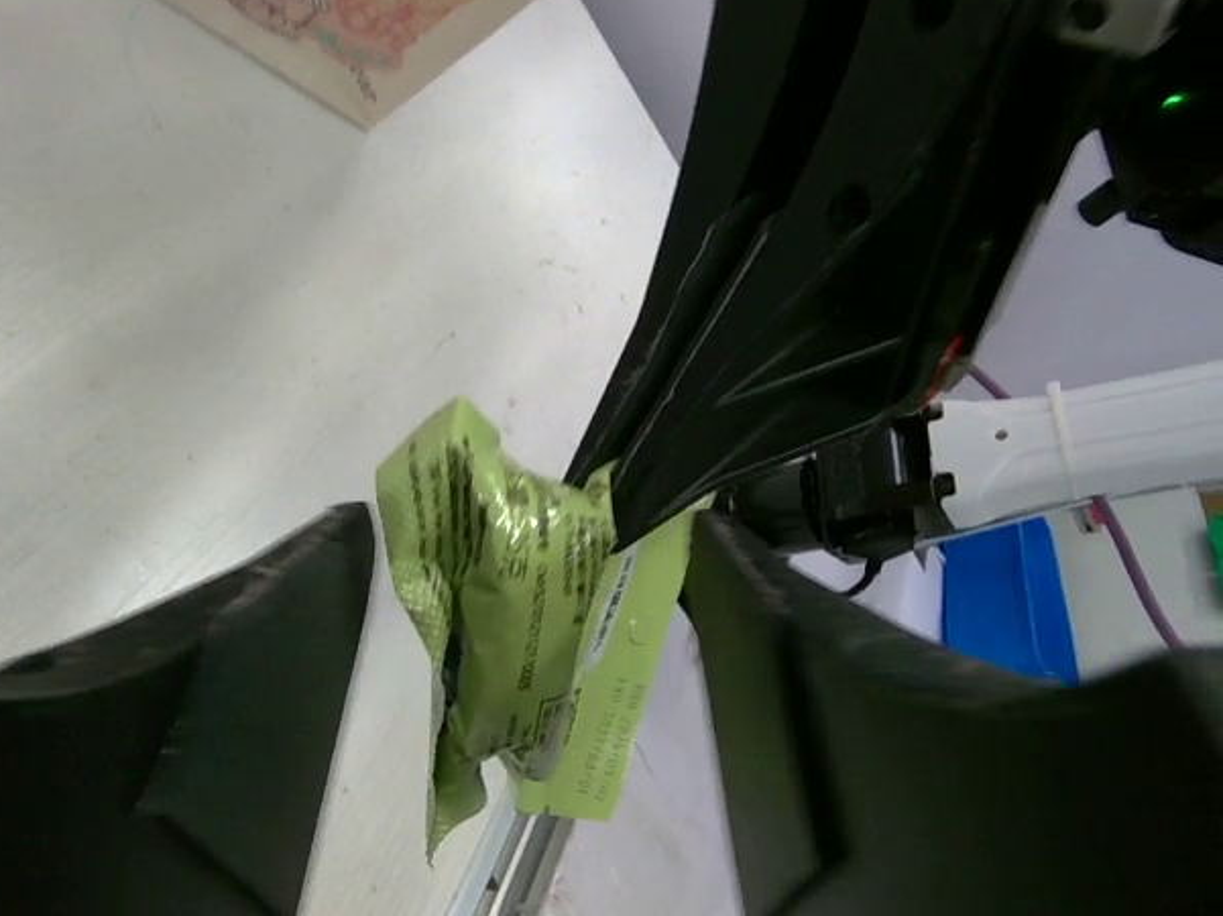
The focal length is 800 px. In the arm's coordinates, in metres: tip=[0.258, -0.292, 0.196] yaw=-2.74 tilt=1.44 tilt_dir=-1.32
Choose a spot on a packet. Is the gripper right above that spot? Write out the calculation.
Packet: at (501, 570)
Where the gripper would land: (527, 525)
Gap right in the image: about -0.010 m
Gap up in the image: about -0.012 m
Image right, in the arm's axes = (cos(yaw), sin(yaw)) = (cos(-2.74), sin(-2.74)) = (-0.920, -0.391)
Image up, in the arm's axes = (-sin(yaw), cos(yaw)) = (0.391, -0.920)
Move = gap right * image right + gap up * image up = -0.010 * (-0.920, -0.391) + (-0.012) * (0.391, -0.920) = (0.005, 0.015) m
Goal = tip + move = (0.258, -0.292) + (0.005, 0.015) = (0.263, -0.277) m
Distance to move = sqrt(0.005^2 + 0.015^2) = 0.016 m
Lined up (within 0.02 m)? 0.016 < 0.02, so yes
